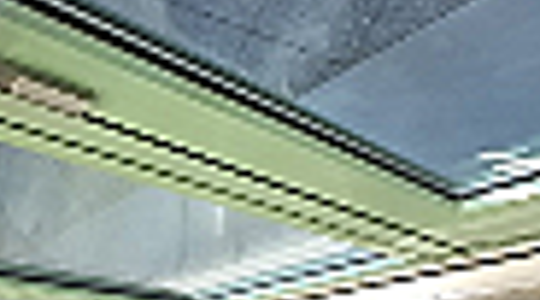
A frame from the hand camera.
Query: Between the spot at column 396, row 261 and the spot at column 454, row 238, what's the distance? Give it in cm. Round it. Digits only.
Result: 21
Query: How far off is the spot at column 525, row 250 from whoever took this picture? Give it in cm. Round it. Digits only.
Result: 107
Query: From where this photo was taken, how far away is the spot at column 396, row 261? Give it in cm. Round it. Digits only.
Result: 121
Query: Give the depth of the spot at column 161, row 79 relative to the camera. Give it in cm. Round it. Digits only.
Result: 55
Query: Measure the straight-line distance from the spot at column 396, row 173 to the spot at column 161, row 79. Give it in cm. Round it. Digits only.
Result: 43
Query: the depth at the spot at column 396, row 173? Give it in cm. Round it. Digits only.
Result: 83
